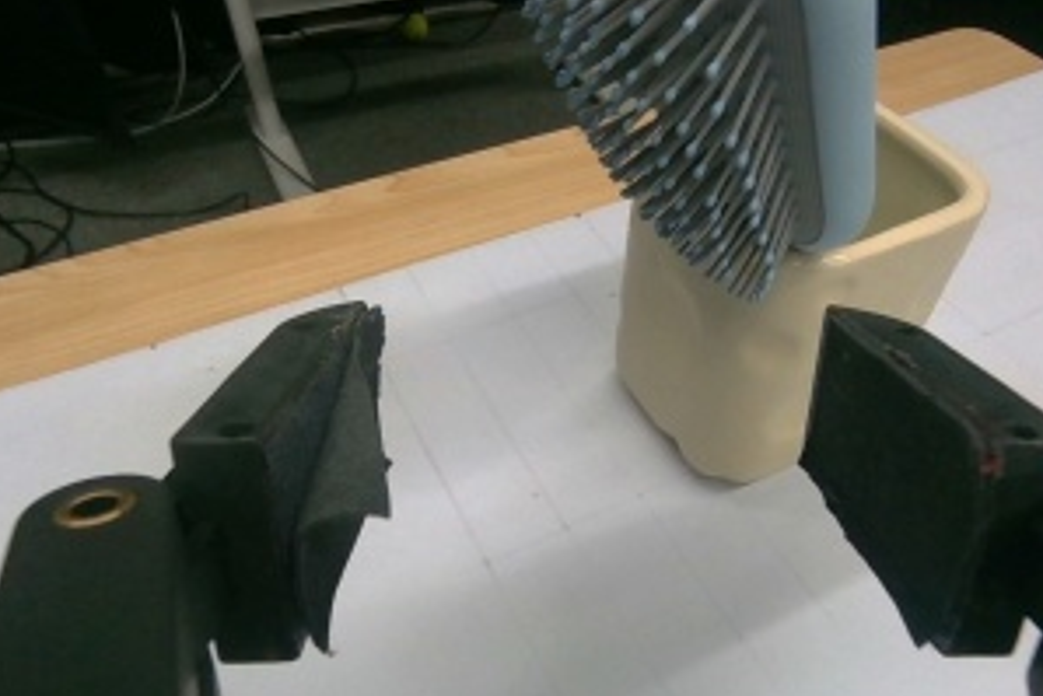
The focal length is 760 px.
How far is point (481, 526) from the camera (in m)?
0.262
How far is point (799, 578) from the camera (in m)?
0.254
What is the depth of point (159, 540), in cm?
6.9
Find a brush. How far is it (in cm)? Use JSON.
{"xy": [719, 78], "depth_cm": 12.8}
